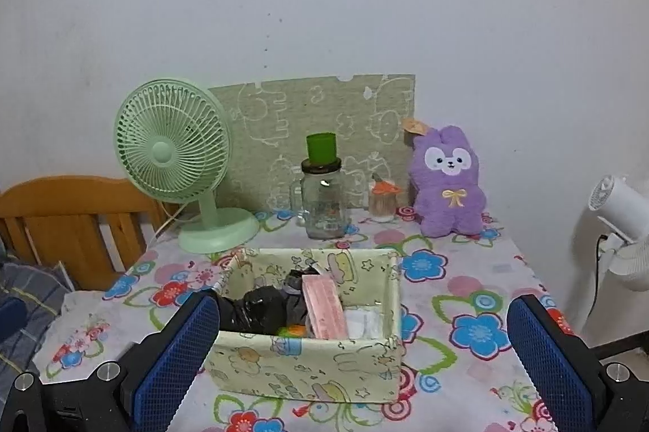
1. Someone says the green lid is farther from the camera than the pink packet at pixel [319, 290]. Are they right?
Yes.
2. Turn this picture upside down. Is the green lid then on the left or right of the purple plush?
Right.
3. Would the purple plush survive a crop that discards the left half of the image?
Yes.
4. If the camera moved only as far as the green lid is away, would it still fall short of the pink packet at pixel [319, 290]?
No.
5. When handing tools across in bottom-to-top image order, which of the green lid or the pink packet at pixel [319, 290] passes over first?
The pink packet.
